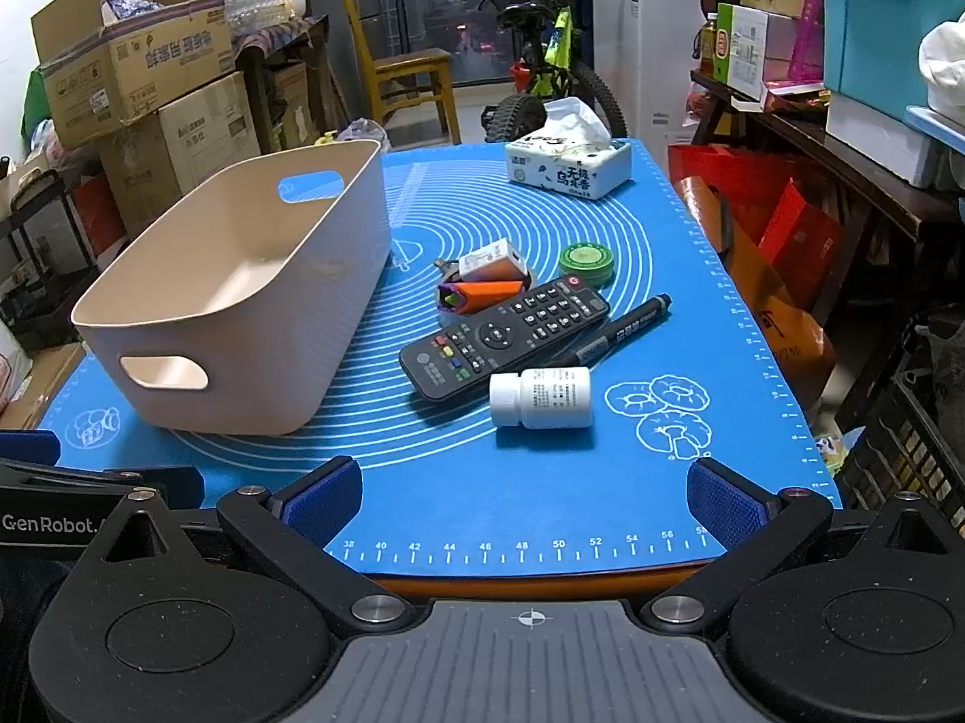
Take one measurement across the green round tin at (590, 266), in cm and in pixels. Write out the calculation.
Actual span: about 4.8 cm
Opposite edges: (558, 266), (614, 266)
Span in pixels = 614 - 558 = 56 px
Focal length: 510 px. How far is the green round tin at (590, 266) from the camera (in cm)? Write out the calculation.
Distance from the camera = focal length * actual span / span in pixels = 510 * 4.8 / 56 = 43.7 cm
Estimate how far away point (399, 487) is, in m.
0.29
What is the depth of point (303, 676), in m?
0.04
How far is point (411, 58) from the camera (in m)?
1.94
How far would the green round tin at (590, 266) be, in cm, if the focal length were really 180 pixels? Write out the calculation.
Distance from the camera = focal length * actual span / span in pixels = 180 * 4.8 / 56 = 15.4 cm
